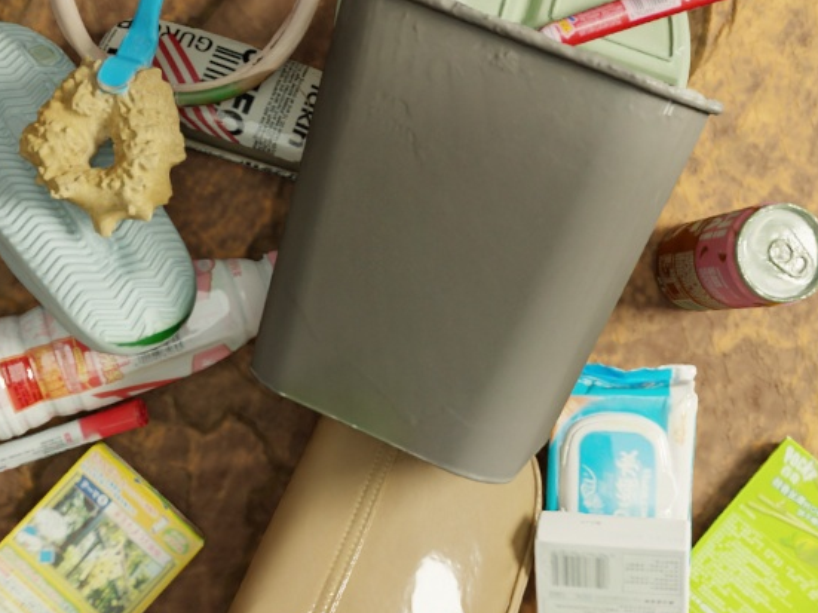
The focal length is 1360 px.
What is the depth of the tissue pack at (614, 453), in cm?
81.0
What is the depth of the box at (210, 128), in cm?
81.4
